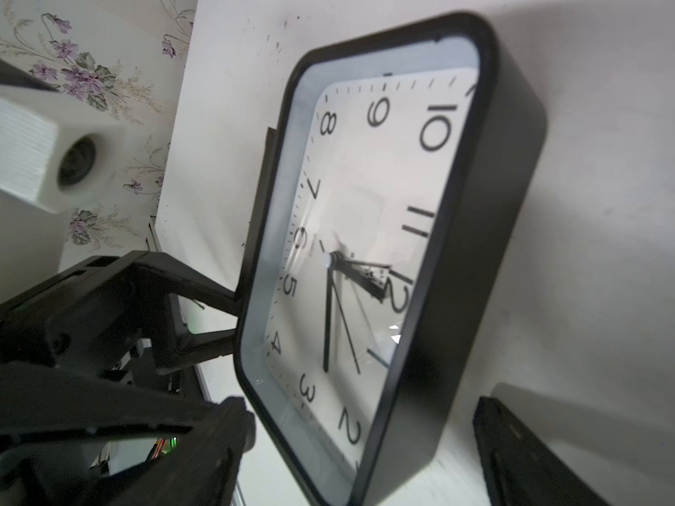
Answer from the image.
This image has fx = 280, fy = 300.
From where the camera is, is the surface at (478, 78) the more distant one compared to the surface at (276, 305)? No
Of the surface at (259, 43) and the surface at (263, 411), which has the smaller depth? The surface at (263, 411)
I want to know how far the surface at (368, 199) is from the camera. 4.1 inches
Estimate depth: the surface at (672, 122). 2.6 inches
